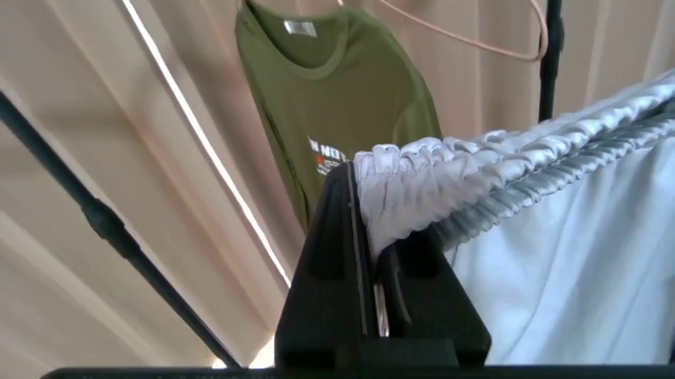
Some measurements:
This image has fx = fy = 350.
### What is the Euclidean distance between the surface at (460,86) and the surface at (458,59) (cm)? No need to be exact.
6 cm

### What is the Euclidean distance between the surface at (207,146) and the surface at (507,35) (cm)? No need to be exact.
68 cm

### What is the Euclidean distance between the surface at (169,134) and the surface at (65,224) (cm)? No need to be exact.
31 cm

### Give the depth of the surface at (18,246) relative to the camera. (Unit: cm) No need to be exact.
73 cm

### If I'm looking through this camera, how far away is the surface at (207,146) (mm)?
685 mm

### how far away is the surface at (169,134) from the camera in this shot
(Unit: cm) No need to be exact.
67 cm

